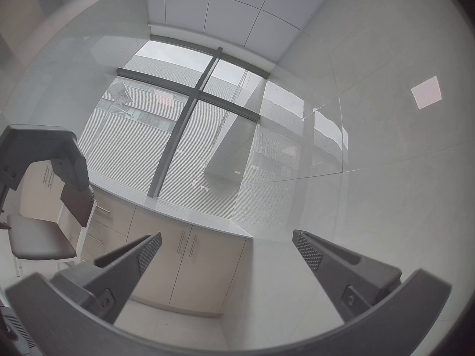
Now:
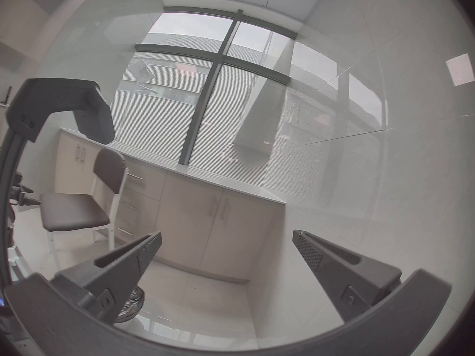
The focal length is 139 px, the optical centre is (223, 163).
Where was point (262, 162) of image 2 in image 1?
[232, 194]
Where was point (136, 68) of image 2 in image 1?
[115, 89]
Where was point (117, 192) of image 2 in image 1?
[84, 225]
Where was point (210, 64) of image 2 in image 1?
[187, 97]
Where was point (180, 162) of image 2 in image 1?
[150, 194]
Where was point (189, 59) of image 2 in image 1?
[167, 90]
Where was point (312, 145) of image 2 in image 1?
[278, 182]
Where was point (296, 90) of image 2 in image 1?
[265, 128]
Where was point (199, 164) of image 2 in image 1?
[169, 196]
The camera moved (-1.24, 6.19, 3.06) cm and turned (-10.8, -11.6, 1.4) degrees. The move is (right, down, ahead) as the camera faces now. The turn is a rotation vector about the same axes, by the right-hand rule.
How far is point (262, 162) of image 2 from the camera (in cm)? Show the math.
Match in image 1: (232, 194)
Lens distortion: small
With the camera's turn undone = (232, 194) rotated by (10.8, 11.6, -1.4) degrees = (261, 167)
Disparity in y = 167 − 162 = 5 px, too small to triangulate
Depth by eye ≈ 144.2 cm
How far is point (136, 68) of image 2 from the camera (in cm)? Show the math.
Match in image 1: (115, 89)
Lens distortion: too large to triangulate
Depth by eye ≈ 138.9 cm
